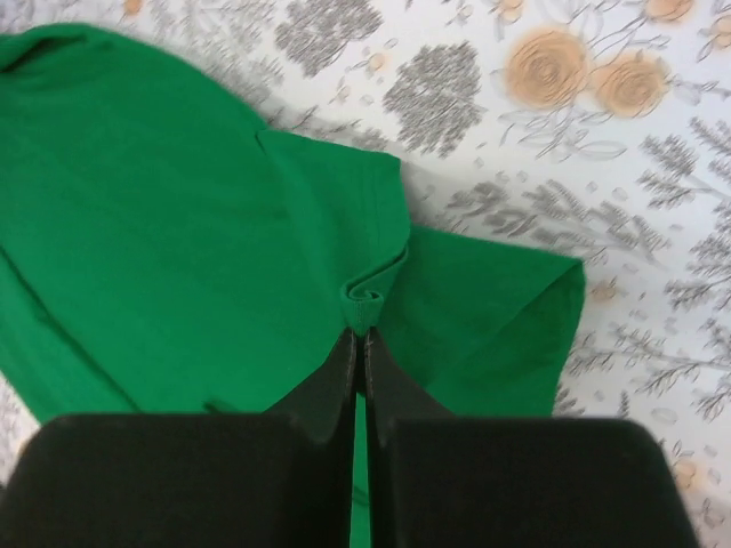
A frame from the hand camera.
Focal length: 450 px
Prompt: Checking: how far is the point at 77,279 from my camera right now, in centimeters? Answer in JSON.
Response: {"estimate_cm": 40.0}

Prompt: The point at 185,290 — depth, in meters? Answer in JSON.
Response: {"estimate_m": 0.343}

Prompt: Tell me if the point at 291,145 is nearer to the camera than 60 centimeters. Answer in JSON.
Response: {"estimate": true}

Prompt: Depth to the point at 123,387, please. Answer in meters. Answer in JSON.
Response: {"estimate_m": 0.382}

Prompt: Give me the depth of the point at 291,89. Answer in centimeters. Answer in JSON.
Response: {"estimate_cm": 29.5}

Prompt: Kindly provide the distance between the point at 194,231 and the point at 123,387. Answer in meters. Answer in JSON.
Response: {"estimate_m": 0.159}

